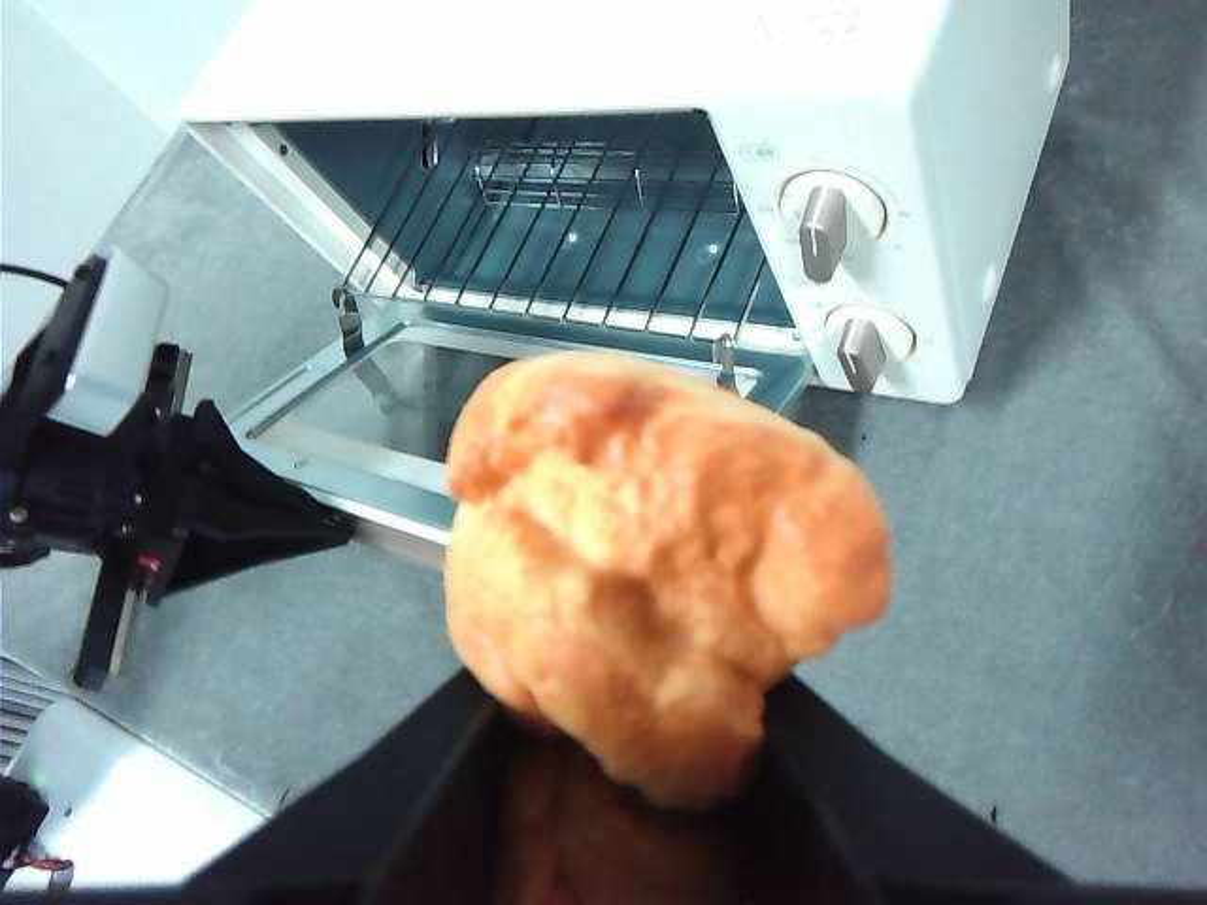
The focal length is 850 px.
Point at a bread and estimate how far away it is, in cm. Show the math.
Pixel: (661, 545)
Endpoints: (453, 435), (796, 661)
Apparent span = √((796 - 453)² + (661 - 435)²) = 411 px
Physical span ≈ 4.4 cm
Distance = focal length · physical span / apparent span = 850 · 4.4 / 411 = 9.1 cm
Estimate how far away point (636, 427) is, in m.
0.088
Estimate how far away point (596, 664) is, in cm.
8.3
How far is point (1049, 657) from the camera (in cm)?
33.8
